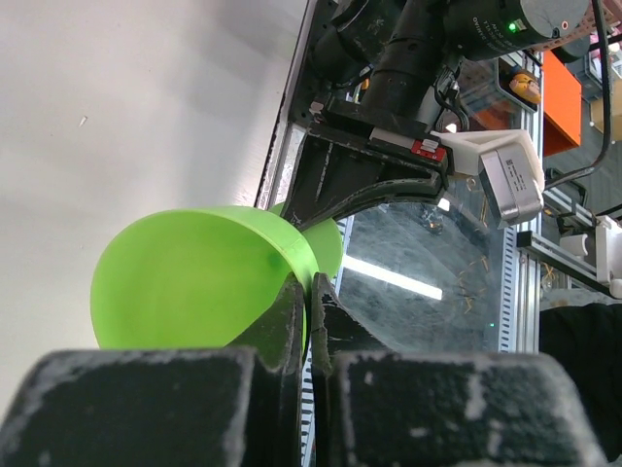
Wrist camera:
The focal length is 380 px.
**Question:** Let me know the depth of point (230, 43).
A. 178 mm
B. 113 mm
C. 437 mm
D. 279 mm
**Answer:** C. 437 mm

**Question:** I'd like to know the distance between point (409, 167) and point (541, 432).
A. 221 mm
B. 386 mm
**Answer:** A. 221 mm

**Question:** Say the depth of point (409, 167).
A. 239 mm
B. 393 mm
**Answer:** A. 239 mm

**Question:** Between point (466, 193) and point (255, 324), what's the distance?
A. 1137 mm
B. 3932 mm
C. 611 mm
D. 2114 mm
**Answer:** C. 611 mm

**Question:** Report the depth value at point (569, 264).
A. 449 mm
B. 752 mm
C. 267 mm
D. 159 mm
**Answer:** B. 752 mm

